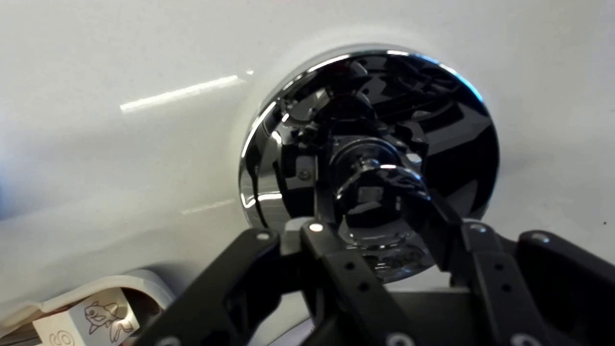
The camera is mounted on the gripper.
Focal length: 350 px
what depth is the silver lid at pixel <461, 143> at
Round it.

about 0.17 m

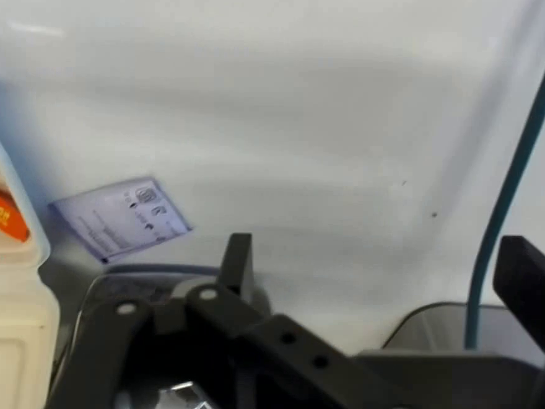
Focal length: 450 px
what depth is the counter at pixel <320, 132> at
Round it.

about 0.28 m

